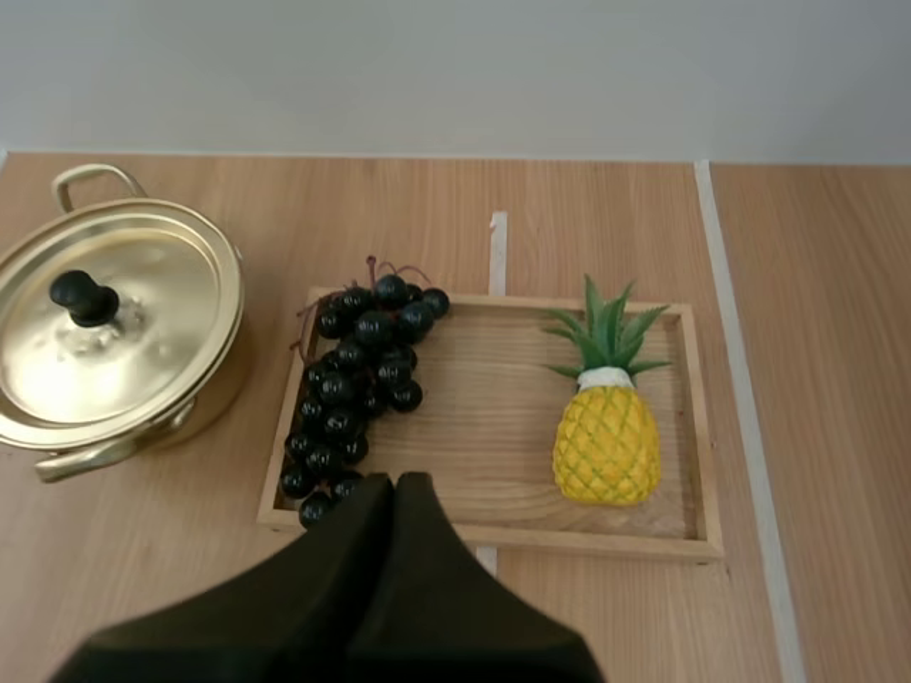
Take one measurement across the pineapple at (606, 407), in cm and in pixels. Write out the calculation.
Physical span ≈ 11.3 cm
Edge pixels: (604, 300), (609, 503)
Apparent span = sqrt((609 - 604)^2 + (503 - 300)^2) = 203 px
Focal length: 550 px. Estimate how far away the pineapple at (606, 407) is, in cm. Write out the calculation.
Distance from the camera = focal length * physical span / apparent span = 550 * 11.3 / 203 = 30.6 cm
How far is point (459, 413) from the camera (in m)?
0.355
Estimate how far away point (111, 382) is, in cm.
30.2
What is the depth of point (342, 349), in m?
0.323
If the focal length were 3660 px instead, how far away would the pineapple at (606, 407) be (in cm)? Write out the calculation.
Distance from the camera = focal length * physical span / apparent span = 3660 * 11.3 / 203 = 203.7 cm
